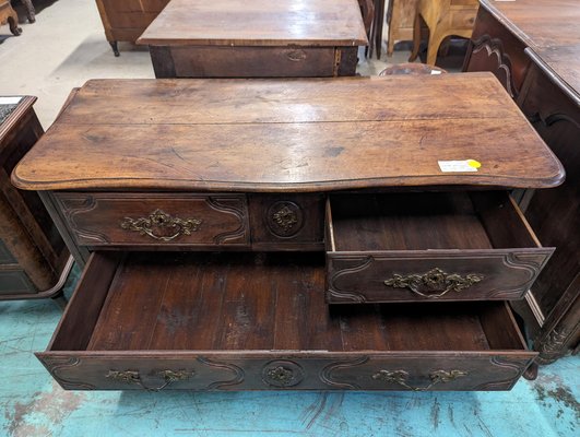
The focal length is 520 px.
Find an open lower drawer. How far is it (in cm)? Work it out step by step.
Location: (269, 330)
Edges: (63, 317), (531, 352)
Span in pixels = sqrt((531 - 63)**2 + (352 - 317)**2) = 469 px
Actual span ~ 117.3 cm
Depth = focal length * actual span / span in pixels = 520 * 117.3 / 469 = 130.1 cm
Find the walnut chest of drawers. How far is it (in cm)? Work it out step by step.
Location: (292, 235)
Edges: (64, 235), (549, 248)
Span in pixels = sqrt((549 - 64)**2 + (248 - 235)**2) = 485 px
Actual span ~ 114.2 cm
Depth = focal length * actual span / span in pixels = 520 * 114.2 / 485 = 122.4 cm
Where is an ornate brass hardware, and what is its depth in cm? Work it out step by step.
Location: (404, 378)
Edges: (373, 378), (468, 374)
Span in pixels = sqrt((468 - 373)**2 + (378 - 374)**2) = 95 px
Actual span ~ 21.6 cm
Depth = focal length * actual span / span in pixels = 520 * 21.6 / 95 = 118.2 cm
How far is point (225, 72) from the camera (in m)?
1.494
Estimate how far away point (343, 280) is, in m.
1.103
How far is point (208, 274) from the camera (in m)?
1.433
